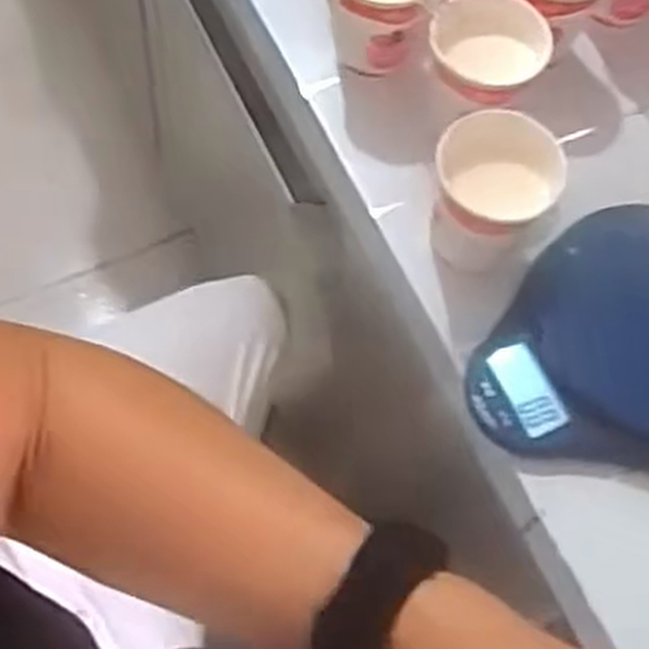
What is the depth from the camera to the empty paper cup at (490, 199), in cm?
56.9
